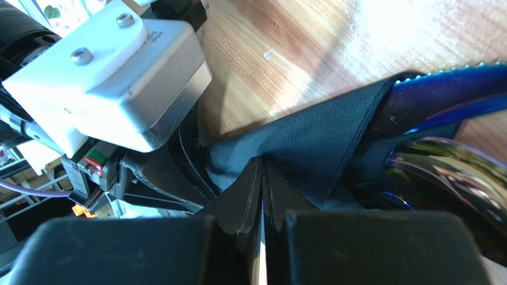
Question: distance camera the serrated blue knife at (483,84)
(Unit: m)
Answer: 0.072 m from the camera.

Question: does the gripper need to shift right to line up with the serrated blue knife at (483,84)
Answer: Yep.

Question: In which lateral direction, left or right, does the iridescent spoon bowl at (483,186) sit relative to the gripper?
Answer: The answer is right.

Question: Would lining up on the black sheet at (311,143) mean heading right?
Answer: Yep.

